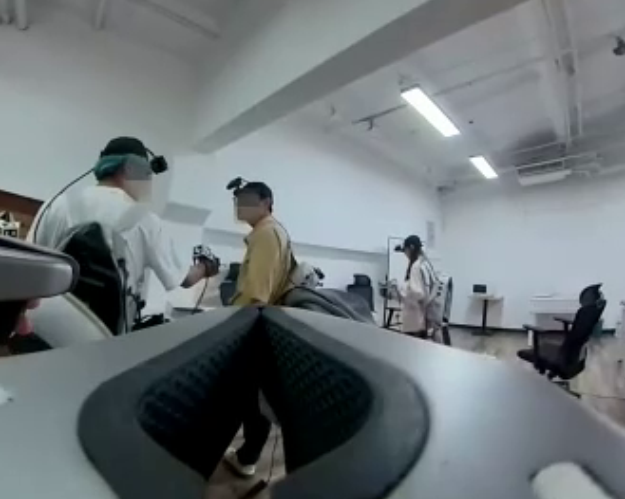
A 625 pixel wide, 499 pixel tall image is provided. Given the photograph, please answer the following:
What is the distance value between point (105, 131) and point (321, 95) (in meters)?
1.93

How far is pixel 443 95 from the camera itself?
3312 millimetres

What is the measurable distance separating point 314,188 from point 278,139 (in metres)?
0.82

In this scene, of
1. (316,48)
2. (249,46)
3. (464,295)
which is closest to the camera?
(316,48)

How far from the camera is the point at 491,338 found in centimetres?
489.9

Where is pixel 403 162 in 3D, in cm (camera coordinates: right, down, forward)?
(171.4, -152.4, 507.7)

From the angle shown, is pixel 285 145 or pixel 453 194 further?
pixel 453 194

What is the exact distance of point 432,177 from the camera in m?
5.72

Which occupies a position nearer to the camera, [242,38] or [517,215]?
[242,38]

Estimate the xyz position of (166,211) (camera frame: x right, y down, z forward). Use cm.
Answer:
(-128.7, -28.7, 232.5)

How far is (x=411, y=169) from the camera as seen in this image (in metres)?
5.43

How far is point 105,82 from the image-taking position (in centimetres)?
182.6

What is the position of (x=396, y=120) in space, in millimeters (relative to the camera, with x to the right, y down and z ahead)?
(1315, -1856, 3978)

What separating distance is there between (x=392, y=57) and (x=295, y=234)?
2609mm

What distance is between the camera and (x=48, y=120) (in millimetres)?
1573

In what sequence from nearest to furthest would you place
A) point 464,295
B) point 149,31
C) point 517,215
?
point 149,31, point 517,215, point 464,295

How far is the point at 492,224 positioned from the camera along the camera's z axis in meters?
5.45

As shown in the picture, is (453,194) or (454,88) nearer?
(454,88)

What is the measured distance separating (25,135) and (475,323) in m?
7.36

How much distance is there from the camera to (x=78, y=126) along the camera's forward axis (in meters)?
1.76

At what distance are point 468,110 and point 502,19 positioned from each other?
5.705 feet

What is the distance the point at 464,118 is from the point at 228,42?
11.882 feet

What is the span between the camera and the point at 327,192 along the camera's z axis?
3.88m
